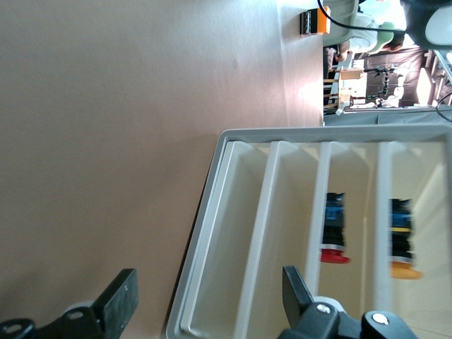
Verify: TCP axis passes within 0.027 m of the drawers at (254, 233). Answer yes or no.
No.
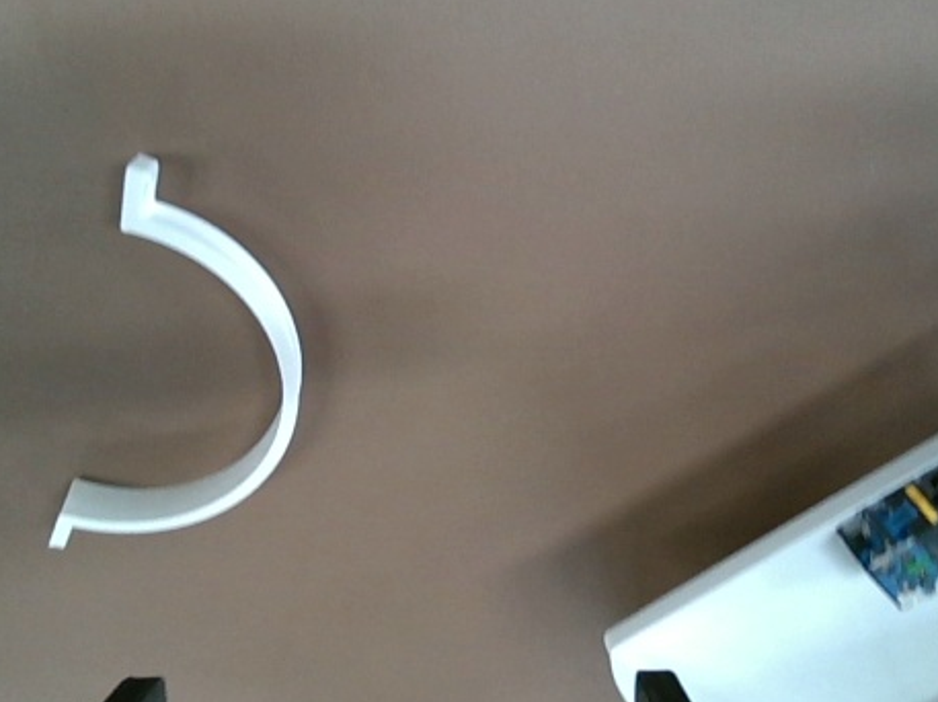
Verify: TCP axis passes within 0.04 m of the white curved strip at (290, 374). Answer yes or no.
No.
